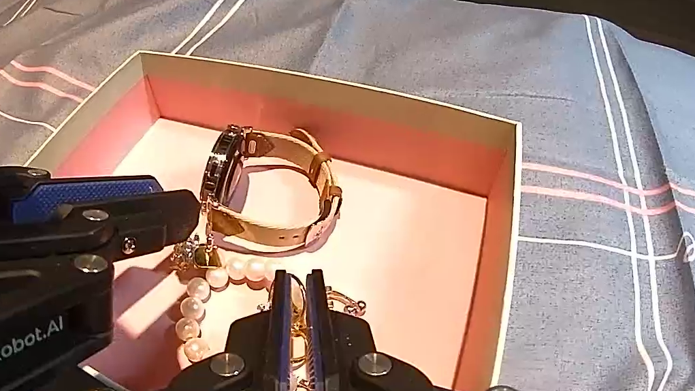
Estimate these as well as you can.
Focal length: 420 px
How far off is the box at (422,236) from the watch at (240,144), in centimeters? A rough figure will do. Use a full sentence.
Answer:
The watch at (240,144) and the box at (422,236) sit about 9 centimeters from each other.
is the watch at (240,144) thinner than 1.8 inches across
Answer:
No.
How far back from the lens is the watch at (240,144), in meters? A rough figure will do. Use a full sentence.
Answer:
In camera coordinates, the watch at (240,144) has a depth of 0.18 meters.
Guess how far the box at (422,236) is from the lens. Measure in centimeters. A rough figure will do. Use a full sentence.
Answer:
From the viewpoint of this photo, the box at (422,236) is 18 centimeters away.
